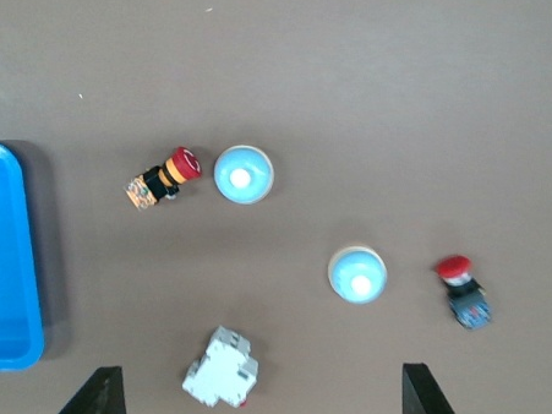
What distance separates the point at (267, 75) from the point at (77, 0) (centimetres)? Return JSON.
=> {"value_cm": 21.2}
What distance separates the point at (260, 74) from the point at (99, 401) (centimetres)? Return JSON.
=> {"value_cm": 42.3}
What distance separates the point at (55, 102) from the point at (280, 140) (centimetres)? Return JSON.
=> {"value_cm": 24.9}
For this image, determine the depth of the point at (406, 86). (Unit: centimetres) Return JSON.
=> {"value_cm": 50.2}
Which is farther from the spot the photo was taken from, the point at (267, 75) or the point at (99, 401)? Return JSON.
=> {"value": "point at (267, 75)"}
From this vantage point, how far off is the point at (55, 102) (centimetres)? Return JSON.
=> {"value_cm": 52.1}
